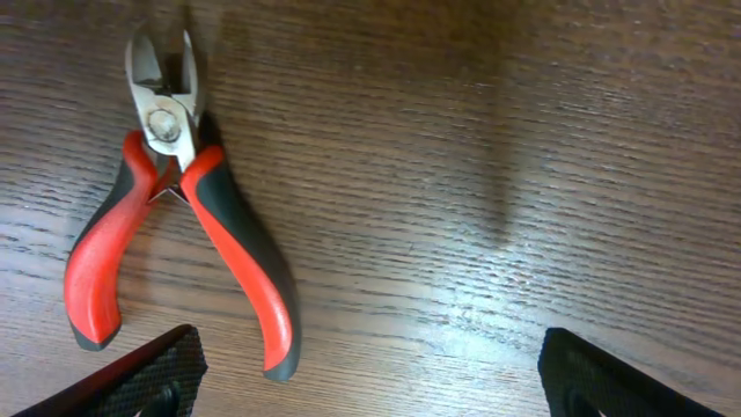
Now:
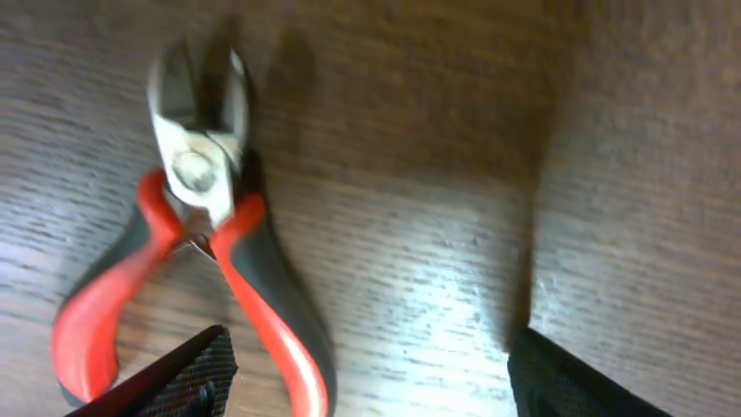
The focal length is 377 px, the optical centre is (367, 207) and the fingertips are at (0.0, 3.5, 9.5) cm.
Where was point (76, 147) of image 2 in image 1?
[76, 121]
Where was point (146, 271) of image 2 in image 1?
[134, 216]
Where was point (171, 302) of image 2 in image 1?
[160, 252]
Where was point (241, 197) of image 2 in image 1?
[203, 148]
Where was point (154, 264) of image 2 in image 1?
[139, 210]
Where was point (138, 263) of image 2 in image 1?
[127, 208]
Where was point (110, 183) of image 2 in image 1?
[104, 150]
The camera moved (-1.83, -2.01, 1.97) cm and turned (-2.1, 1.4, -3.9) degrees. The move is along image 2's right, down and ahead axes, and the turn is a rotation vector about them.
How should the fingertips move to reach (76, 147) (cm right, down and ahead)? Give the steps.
Same point in image 1: (76, 121)
Lens distortion: small
With the camera's turn undone = (76, 121) rotated by (2.1, -1.4, 3.9) degrees = (65, 84)
Disparity in y = 84 - 147 = -63 px
Pixels from centre = 84 - 207 = -123 px
Depth = (focal length × move down - pixels from centre × move ahead) / disparity = (377 × (-2.01) - (-123) × 1.97) / (-63) = (-757.77 - (-242.31)) / (-63) = -515.46 / (-63) = 8.2 cm
Right of the camera = (x - centre x) × depth / focal length = (76 - 367) × 8.2 / 377 = -6.3 cm
Down from the camera = (y - centre y) × depth / focal length = (147 - 207) × 8.2 / 377 = -1.3 cm
Offset = (right, down, depth) - fingertips = (-6.3, -1.3, 8.2) - (0.0, 3.5, 9.5) = (-6.3, -4.8, -1.3) cm
Would closing now pinch that exact spot? no
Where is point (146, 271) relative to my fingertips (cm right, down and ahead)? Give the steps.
Same point in image 1: (134, 216)
Lens distortion: small
With the camera's turn undone = (134, 216) rotated by (2.1, -1.4, 3.9) degrees = (121, 186)
Disparity in y = 186 - 271 = -85 px
Pixels from centre = 186 - 207 = -21 px
Depth = (focal length × move down - pixels from centre × move ahead) / disparity = (377 × (-2.01) - (-21) × 1.97) / (-85) = (-757.77 - (-41.37)) / (-85) = -716.4 / (-85) = 8.4 cm
Right of the camera = (x - centre x) × depth / focal length = (146 - 367) × 8.4 / 377 = -4.9 cm
Down from the camera = (y - centre y) × depth / focal length = (271 - 207) × 8.4 / 377 = 1.4 cm
Offset = (right, down, depth) - fingertips = (-4.9, 1.4, 8.4) - (0.0, 3.5, 9.5) = (-4.9, -2.1, -1.1) cm
Would closing now pinch that exact spot? no
